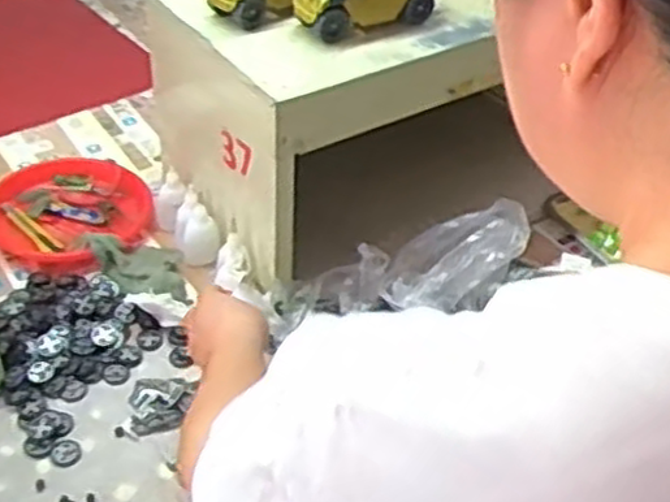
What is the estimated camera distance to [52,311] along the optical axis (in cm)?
100.1

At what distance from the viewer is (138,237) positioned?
111.7 cm

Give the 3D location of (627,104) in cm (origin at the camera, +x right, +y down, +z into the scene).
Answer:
(10.3, -5.1, 30.7)

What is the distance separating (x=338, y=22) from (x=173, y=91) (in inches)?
12.56

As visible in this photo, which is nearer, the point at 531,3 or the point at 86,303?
the point at 531,3

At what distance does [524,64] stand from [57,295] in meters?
0.789

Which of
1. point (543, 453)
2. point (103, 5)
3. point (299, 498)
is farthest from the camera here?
point (103, 5)

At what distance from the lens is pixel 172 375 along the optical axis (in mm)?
953

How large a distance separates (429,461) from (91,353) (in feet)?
2.425

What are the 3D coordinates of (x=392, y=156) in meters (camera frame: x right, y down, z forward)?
(0.064, -0.105, 0.983)

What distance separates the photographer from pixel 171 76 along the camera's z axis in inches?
45.30

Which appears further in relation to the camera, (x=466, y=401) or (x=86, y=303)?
(x=86, y=303)

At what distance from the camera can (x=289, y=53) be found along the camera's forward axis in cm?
93.0

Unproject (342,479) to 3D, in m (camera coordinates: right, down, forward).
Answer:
(0.003, 0.080, 0.310)

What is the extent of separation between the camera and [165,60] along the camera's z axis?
112.3 cm

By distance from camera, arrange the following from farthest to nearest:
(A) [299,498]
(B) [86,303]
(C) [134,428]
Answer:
(B) [86,303] → (C) [134,428] → (A) [299,498]

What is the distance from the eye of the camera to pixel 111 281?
1037 mm

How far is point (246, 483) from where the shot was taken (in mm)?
351

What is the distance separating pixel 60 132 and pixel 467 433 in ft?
3.669

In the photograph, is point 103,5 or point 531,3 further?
point 103,5

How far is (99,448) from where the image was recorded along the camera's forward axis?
88.1cm

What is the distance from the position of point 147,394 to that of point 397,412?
661mm

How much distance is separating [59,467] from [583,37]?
0.716 meters
